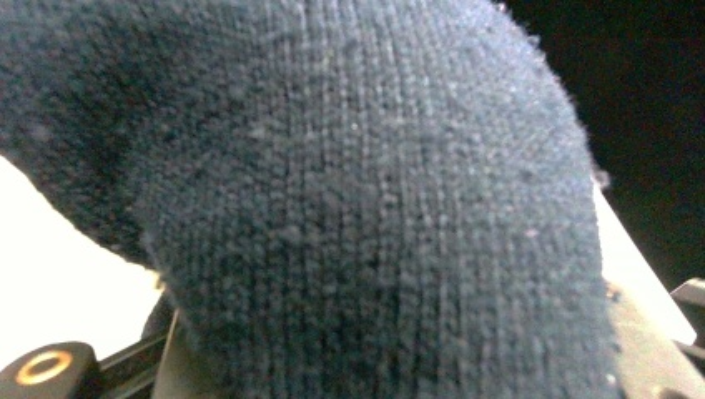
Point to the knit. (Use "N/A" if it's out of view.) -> (350, 216)
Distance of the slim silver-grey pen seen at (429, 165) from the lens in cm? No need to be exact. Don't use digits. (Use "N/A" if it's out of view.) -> N/A
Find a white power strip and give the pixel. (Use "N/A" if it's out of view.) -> N/A
